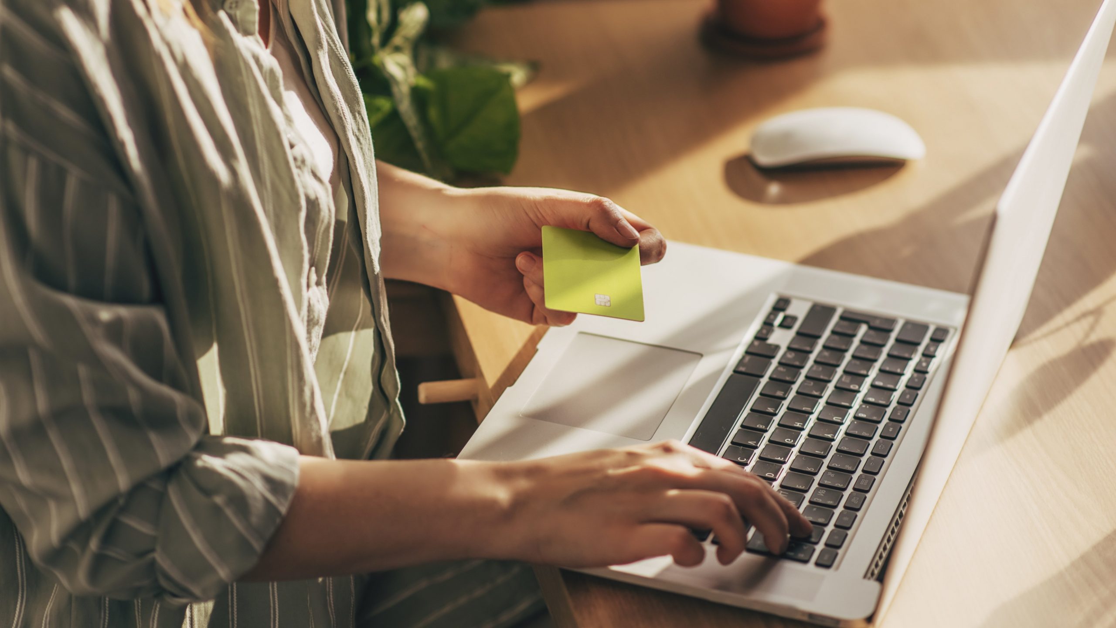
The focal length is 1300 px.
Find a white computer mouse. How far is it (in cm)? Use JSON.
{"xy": [834, 139], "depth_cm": 96.9}
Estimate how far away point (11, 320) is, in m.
0.582
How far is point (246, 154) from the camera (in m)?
0.664
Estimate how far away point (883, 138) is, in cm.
96.9
